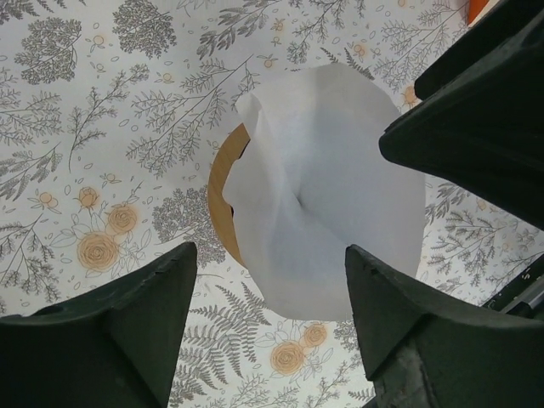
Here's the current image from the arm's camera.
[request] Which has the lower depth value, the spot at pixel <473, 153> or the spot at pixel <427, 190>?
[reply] The spot at pixel <473, 153>
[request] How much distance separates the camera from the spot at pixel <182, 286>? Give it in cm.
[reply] Roughly 12.4cm
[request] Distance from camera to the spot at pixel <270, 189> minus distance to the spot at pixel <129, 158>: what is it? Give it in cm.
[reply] Roughly -18.5cm
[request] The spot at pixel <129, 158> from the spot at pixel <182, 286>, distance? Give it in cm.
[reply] Roughly 25.2cm
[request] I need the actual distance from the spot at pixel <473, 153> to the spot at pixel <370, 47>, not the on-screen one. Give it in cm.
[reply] Roughly 31.8cm
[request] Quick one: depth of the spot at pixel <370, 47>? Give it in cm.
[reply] Roughly 37.9cm
